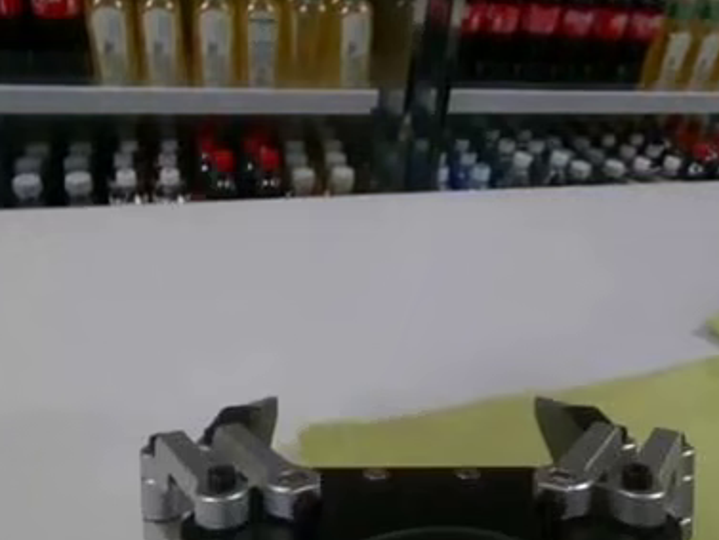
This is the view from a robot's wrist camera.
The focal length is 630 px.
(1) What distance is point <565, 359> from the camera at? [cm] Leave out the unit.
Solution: 38.6
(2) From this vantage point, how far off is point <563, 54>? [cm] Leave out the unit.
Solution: 109.5
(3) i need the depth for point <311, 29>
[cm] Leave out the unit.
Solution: 96.5
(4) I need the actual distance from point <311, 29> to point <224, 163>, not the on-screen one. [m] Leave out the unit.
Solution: 0.253
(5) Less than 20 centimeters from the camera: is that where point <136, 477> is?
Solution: Nope
